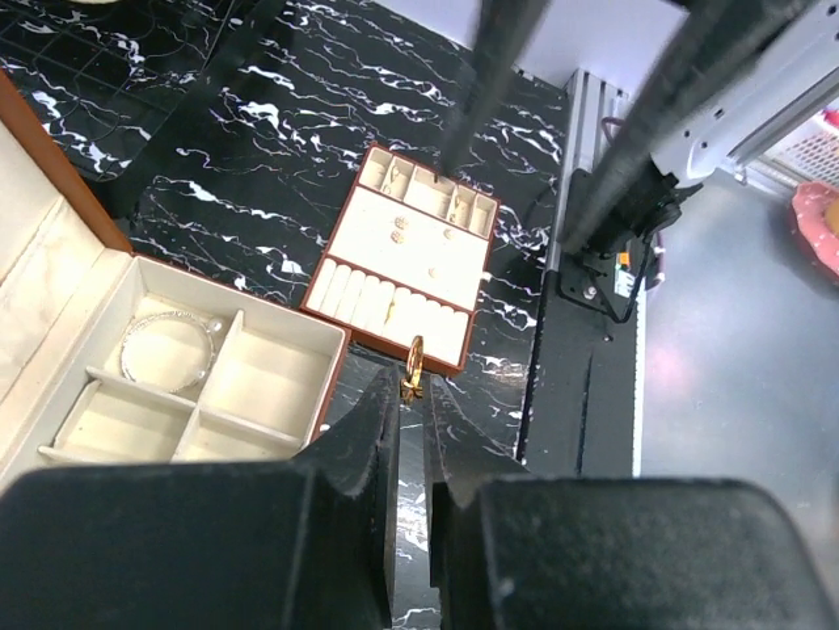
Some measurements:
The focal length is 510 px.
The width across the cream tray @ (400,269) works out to 150 millimetres.
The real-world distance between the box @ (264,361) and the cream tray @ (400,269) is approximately 152 millimetres.
